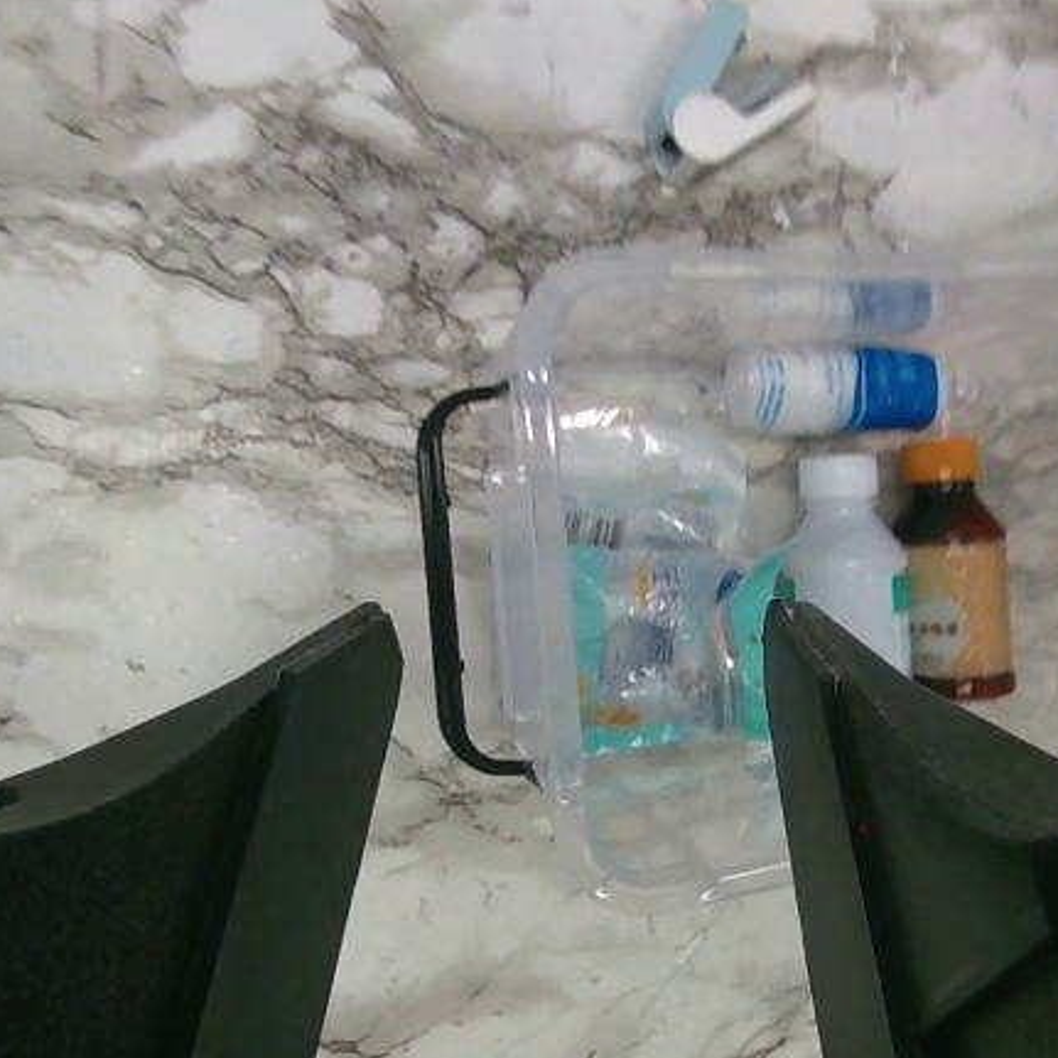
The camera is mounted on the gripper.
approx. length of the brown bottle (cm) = 10
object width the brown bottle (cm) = 4
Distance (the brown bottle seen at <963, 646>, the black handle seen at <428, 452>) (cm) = 21
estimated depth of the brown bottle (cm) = 36
